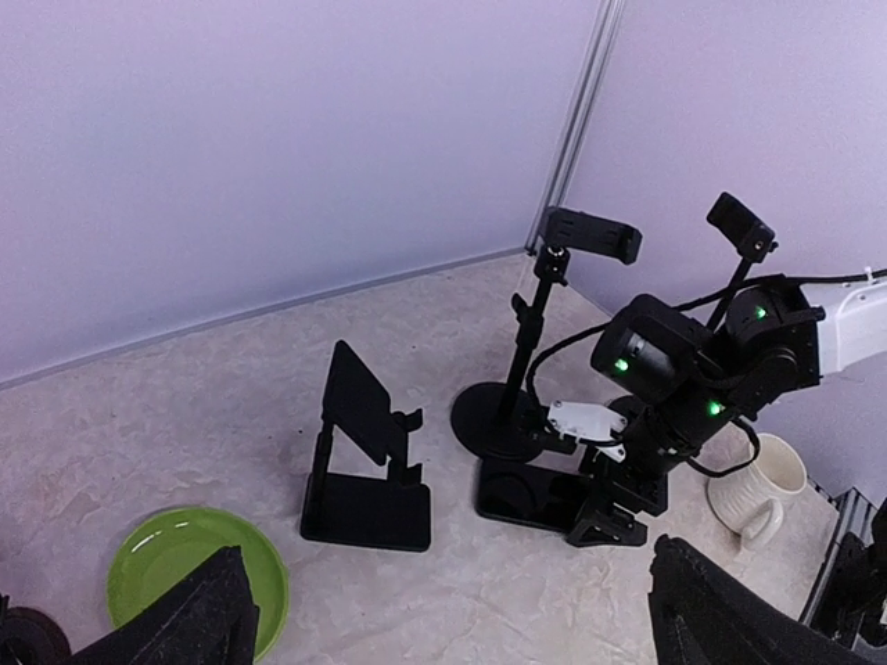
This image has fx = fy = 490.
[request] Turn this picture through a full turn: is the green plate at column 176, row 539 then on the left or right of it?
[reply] left
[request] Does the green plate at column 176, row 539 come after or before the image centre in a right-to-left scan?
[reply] after
